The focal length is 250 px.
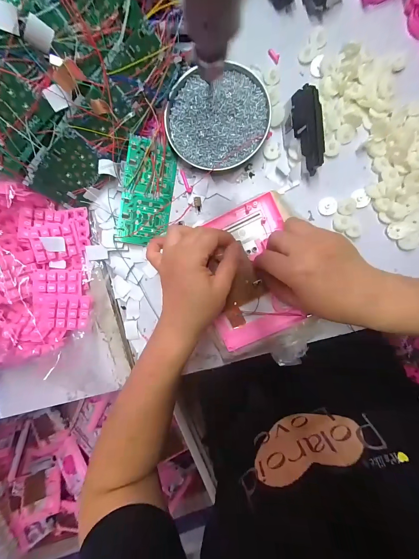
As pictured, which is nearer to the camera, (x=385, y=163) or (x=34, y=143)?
(x=34, y=143)

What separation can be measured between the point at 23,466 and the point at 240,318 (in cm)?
101.5

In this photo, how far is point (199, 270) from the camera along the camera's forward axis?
24.8 centimetres

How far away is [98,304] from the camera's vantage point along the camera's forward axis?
0.36m

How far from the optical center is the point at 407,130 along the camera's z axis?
1.025ft

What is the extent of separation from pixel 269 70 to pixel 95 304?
15.88 inches

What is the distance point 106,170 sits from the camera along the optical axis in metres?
0.33

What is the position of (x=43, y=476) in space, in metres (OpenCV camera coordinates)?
(-0.536, 0.634, 0.798)

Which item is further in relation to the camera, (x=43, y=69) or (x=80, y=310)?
(x=80, y=310)

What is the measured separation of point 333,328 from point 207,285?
7.91 inches

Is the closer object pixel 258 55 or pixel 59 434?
pixel 258 55

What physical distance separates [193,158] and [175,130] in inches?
1.77

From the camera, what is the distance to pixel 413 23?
311 mm

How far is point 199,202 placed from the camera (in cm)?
35.0

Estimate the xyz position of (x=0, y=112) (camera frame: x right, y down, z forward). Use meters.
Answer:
(-0.226, -0.180, 0.268)

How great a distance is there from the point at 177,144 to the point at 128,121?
6.8cm

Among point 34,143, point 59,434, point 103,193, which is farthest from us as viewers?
point 59,434

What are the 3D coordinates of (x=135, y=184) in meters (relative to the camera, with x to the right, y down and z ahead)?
(-0.102, -0.131, 0.342)

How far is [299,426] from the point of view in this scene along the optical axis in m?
0.26

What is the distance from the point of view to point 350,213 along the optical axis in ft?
1.10

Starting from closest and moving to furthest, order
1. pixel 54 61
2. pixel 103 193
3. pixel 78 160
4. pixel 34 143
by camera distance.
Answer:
pixel 54 61, pixel 34 143, pixel 78 160, pixel 103 193

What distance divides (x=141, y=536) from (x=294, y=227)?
353 mm

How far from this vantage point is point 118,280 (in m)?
0.37
